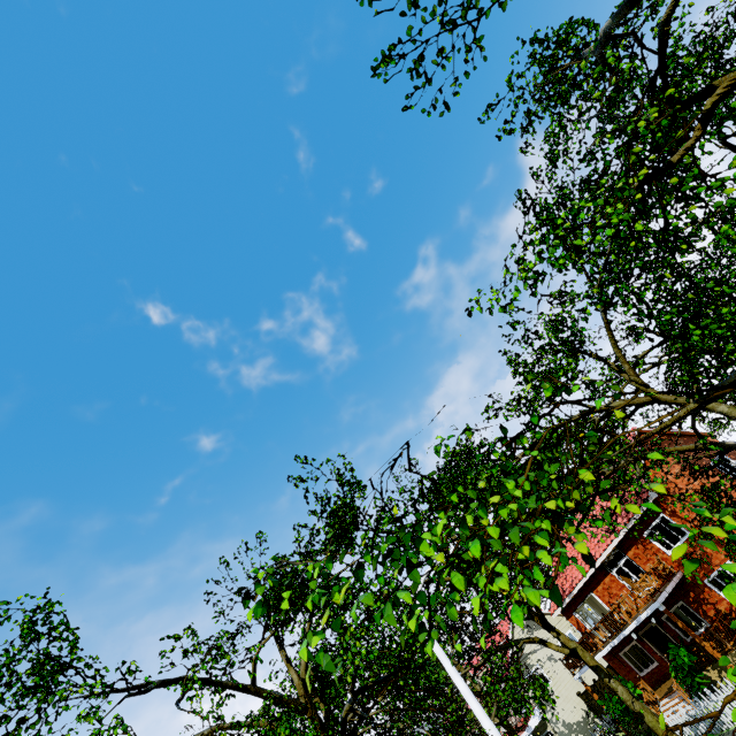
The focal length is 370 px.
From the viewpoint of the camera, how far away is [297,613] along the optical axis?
43.8 ft

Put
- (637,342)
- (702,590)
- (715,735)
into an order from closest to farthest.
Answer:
(637,342) < (715,735) < (702,590)

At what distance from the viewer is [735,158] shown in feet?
18.5

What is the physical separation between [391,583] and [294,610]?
224 inches

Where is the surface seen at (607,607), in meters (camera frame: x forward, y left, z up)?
(23.88, -15.56, -15.56)

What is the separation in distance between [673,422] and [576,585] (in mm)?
27942

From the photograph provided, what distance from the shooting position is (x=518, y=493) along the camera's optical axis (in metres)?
2.74

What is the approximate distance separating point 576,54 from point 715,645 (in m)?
25.5

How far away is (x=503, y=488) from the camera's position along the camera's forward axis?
11.4 feet

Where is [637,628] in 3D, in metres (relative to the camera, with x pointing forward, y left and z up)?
(22.56, -16.53, -15.97)

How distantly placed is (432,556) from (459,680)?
8.08 metres

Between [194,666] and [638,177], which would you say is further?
[194,666]

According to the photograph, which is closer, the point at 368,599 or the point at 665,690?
the point at 368,599

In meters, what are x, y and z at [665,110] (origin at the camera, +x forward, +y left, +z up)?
(5.68, -4.59, 3.97)

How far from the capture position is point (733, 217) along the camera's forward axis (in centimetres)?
570

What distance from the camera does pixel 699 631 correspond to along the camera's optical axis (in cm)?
1973

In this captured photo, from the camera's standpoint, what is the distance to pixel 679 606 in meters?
20.3

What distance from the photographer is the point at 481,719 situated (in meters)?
7.57

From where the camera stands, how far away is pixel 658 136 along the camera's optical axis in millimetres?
6016

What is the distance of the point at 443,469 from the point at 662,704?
58.1 ft

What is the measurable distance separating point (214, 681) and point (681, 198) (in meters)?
17.7

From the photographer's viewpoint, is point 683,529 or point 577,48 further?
point 683,529

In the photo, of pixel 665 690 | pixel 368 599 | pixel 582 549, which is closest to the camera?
pixel 368 599
